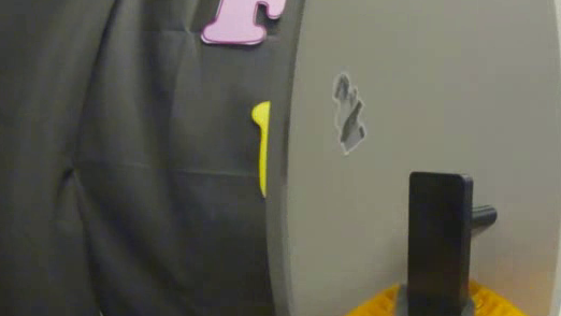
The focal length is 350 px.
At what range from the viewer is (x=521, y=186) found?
0.081m

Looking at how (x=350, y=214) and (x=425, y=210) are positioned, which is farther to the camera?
(x=350, y=214)

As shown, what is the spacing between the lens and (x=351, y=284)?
5.67 inches

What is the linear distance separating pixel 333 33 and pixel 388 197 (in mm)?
89

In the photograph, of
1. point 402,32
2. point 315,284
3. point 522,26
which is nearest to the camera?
point 522,26

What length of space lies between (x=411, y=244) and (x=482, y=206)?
0.089 feet

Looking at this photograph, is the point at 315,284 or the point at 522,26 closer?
the point at 522,26

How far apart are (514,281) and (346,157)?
0.087 meters

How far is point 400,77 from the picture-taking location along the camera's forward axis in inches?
4.68

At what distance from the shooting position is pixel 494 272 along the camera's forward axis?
0.090 metres

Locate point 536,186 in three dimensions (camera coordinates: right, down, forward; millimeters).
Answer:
(71, 12, 77)

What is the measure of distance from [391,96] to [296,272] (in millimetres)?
114

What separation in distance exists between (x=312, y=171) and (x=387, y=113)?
5.3cm

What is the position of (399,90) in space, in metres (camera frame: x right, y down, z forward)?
(0.043, -0.028, 0.119)

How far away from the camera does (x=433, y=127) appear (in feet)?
0.350

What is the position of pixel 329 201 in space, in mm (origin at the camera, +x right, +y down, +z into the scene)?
(21, 22, 154)

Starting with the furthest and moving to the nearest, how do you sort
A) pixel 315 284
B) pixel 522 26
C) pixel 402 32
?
pixel 315 284 > pixel 402 32 > pixel 522 26

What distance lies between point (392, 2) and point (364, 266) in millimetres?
125

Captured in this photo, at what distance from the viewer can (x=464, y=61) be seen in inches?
3.72

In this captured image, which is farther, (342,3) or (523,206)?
(342,3)

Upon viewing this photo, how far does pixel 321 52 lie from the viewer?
0.523 feet

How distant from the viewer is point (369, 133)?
0.134m

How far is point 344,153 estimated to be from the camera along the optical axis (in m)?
0.146
